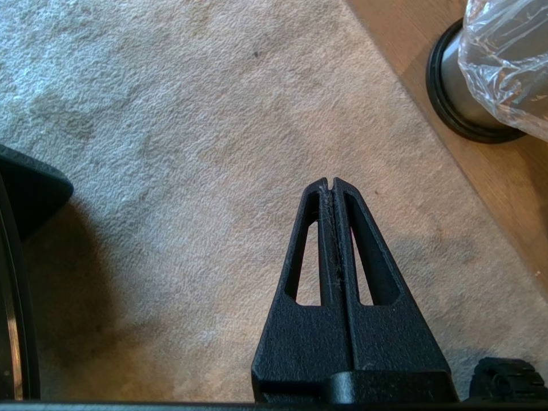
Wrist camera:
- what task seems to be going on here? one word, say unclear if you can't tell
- Unclear
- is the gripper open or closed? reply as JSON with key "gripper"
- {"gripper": "closed"}
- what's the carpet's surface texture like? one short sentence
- It has a soft, short pile with a mottled, slightly uneven look.
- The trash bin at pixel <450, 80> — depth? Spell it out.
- Sixty-one centimetres.
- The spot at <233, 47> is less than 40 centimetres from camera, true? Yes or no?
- No.
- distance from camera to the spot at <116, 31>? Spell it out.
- Sixty-nine centimetres.
